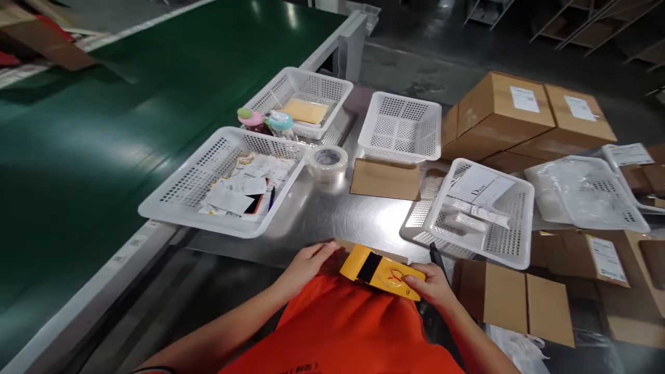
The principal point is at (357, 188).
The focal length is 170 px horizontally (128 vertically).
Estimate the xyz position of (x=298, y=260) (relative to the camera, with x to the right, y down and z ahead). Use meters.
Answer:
(-0.097, 0.158, 0.273)

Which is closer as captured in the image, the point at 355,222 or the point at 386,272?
the point at 386,272

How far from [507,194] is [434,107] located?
55.2 centimetres

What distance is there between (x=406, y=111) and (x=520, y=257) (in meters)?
0.829

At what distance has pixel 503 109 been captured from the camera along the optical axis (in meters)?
0.445

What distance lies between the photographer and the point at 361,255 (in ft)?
0.897

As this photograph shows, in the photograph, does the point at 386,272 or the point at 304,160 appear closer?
the point at 386,272

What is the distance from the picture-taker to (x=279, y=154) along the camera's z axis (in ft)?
2.022

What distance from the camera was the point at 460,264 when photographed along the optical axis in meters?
0.548

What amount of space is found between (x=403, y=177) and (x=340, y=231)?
36.7cm

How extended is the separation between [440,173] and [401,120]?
37.6 centimetres

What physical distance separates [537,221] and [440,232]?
1.545 feet

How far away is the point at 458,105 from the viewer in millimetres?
653

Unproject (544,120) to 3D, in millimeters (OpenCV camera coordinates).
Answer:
(512, -245, 448)

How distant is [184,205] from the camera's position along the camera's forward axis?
1.595 feet

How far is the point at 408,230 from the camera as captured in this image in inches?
22.61

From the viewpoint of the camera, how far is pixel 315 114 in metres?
0.811

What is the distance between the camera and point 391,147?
722mm

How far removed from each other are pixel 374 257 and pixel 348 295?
0.100m

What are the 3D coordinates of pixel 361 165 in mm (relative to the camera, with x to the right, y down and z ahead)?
(17, -120, 659)
